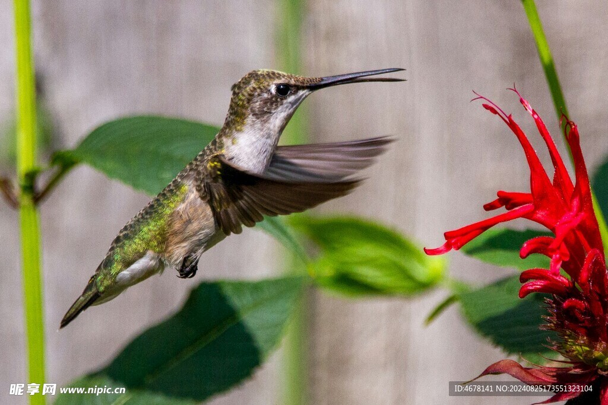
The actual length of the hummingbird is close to 89 millimeters.
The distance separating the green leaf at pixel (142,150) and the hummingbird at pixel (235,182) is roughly 20 millimeters.
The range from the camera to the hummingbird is 186 millimeters.
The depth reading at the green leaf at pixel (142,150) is 187 millimeters.
